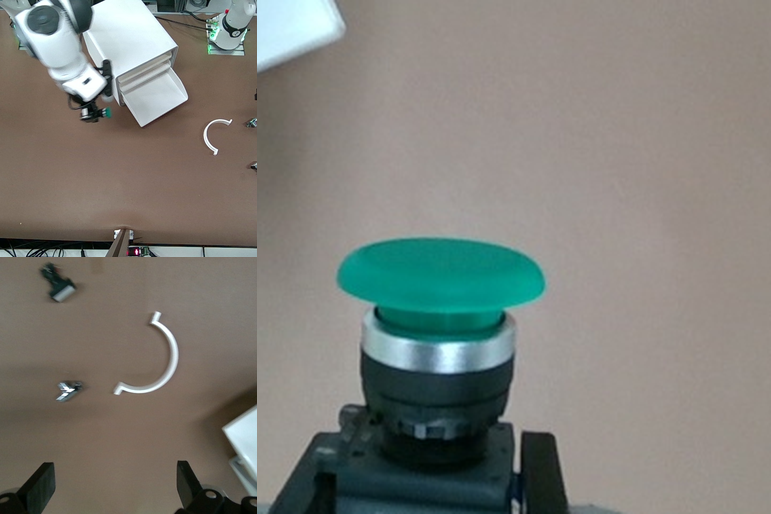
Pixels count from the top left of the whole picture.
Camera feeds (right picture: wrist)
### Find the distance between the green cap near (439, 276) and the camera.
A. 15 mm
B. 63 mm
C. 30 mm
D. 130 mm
D

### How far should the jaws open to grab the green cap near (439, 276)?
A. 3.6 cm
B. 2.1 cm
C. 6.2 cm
A

